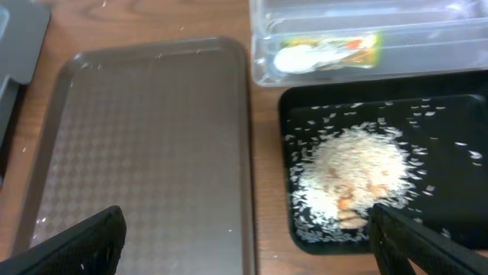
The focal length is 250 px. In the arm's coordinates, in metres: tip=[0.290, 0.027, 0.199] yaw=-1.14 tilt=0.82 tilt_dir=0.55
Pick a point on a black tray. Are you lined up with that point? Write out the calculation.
Black tray: at (454, 209)
Where the gripper would land if lowered straight down: (265, 232)
Gap right in the picture ≈ 0.209 m
Gap up in the picture ≈ 0.024 m
Picture right, in the arm's axes = (cos(yaw), sin(yaw)) = (cos(-1.14), sin(-1.14)) = (0.418, -0.909)
Picture up, in the arm's axes = (-sin(yaw), cos(yaw)) = (0.909, 0.418)
Move = gap right × picture right + gap up × picture up = 0.209 × (0.418, -0.909) + 0.024 × (0.909, 0.418) = (0.109, -0.180) m
Target = tip + move = (0.290, 0.027) + (0.109, -0.180) = (0.399, -0.153) m
Distance to move = √(0.109² + (-0.180)²) = 0.210 m
Lined up (within 0.02 m)? 0.210 ≥ 0.02, so no
